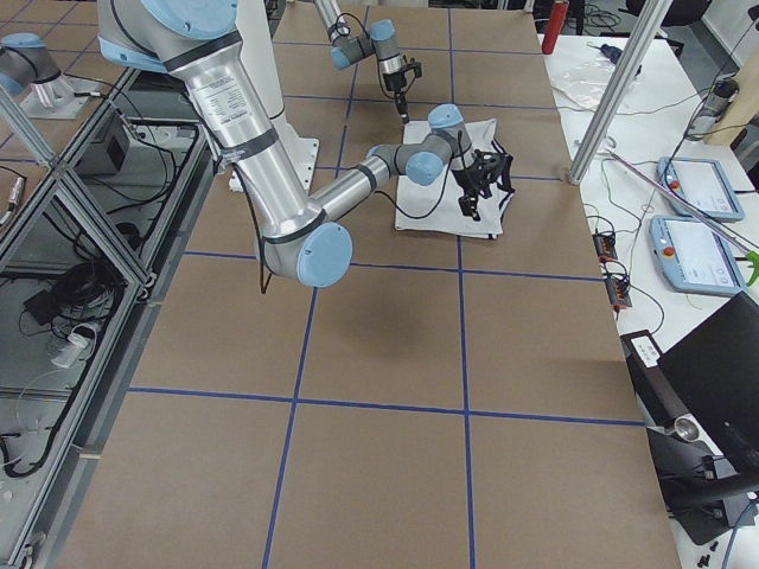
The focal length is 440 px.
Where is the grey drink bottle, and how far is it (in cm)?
(724, 90), 158.5 cm
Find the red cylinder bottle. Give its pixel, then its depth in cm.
(557, 19), 199.2 cm
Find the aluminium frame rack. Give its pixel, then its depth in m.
(95, 224), 1.766 m
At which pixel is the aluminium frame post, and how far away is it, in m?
(648, 19), 1.017 m
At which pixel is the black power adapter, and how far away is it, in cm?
(46, 305), 198.3 cm
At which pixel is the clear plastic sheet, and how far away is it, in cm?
(585, 80), 197.1 cm
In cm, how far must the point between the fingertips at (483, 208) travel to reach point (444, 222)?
13.7
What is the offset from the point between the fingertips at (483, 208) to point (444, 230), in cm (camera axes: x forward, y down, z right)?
8.1, 5.5, -9.8
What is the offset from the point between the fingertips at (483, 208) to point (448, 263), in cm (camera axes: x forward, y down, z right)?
2.4, 15.6, -9.3
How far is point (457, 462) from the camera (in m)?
0.947
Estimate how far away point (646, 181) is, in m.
1.580
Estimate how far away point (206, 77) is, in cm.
60.3
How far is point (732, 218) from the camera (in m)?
1.475
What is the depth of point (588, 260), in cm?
126.1
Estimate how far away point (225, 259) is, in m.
1.263
